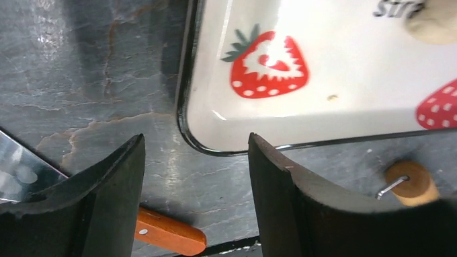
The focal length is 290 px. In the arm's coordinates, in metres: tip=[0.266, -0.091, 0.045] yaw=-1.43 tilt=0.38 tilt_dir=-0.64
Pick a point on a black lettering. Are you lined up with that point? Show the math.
Black lettering: pixel (385, 2)
Where the gripper would land: (183, 106)
Offset right in the image ≈ 0.130 m
Offset up in the image ≈ 0.050 m
Image right, in the arm's axes = (cos(yaw), sin(yaw)) = (cos(-1.43), sin(-1.43)) = (0.140, -0.990)
Image up, in the arm's axes = (-sin(yaw), cos(yaw)) = (0.990, 0.140)
Move = offset right × image right + offset up × image up = 0.130 × (0.140, -0.990) + 0.050 × (0.990, 0.140) = (0.068, -0.122) m
Goal = tip + move = (0.266, -0.091) + (0.068, -0.122) = (0.334, -0.213) m
Length of the move = √(0.068² + (-0.122)²) = 0.140 m
Lined up (within 0.02 m)? 0.140 ≥ 0.02, so no
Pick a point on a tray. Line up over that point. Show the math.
Tray: pixel (310, 71)
Where the gripper would land: (183, 106)
Offset right in the image ≈ 0.089 m
Offset up in the image ≈ 0.008 m
Image right, in the arm's axes = (cos(yaw), sin(yaw)) = (cos(-1.43), sin(-1.43)) = (0.140, -0.990)
Image up, in the arm's axes = (-sin(yaw), cos(yaw)) = (0.990, 0.140)
Move = offset right × image right + offset up × image up = 0.089 × (0.140, -0.990) + 0.008 × (0.990, 0.140) = (0.020, -0.087) m
Goal = tip + move = (0.266, -0.091) + (0.020, -0.087) = (0.286, -0.178) m
Length of the move = √(0.020² + (-0.087)²) = 0.089 m
Already lined up (within 0.02 m)? 0.089 ≥ 0.02, so no
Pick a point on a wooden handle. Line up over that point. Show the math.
Wooden handle: pixel (159, 231)
Where the gripper would land: (183, 106)
Offset right in the image ≈ -0.023 m
Offset up in the image ≈ -0.116 m
Image right, in the arm's axes = (cos(yaw), sin(yaw)) = (cos(-1.43), sin(-1.43)) = (0.140, -0.990)
Image up, in the arm's axes = (-sin(yaw), cos(yaw)) = (0.990, 0.140)
Move = offset right × image right + offset up × image up = -0.023 × (0.140, -0.990) + (-0.116) × (0.990, 0.140) = (-0.118, 0.007) m
Goal = tip + move = (0.266, -0.091) + (-0.118, 0.007) = (0.148, -0.084) m
Length of the move = √((-0.118)² + 0.007²) = 0.118 m
Already lined up (within 0.02 m)? 0.118 ≥ 0.02, so no
